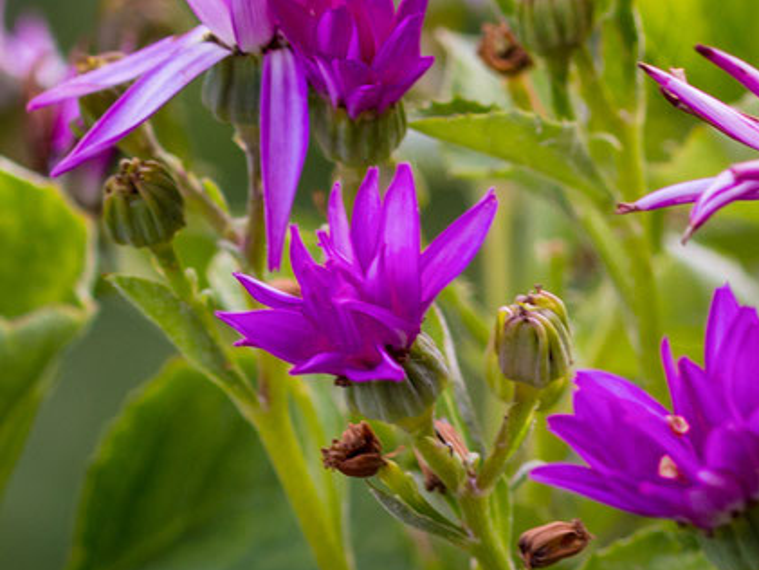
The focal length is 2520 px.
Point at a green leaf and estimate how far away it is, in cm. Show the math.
Location: (518, 143)
Endpoints: (415, 114), (612, 197)
Size in pixels = √((612 − 415)² + (197 − 114)²) = 214 px
Physical size ≈ 2.3 cm
Depth = focal length × physical size / size in pixels = 2520 × 2.3 / 214 = 27.1 cm
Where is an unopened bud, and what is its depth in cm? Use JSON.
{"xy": [534, 340], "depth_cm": 24.6}
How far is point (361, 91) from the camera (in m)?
0.249
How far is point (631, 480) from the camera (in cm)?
23.0
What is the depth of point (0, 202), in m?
0.323
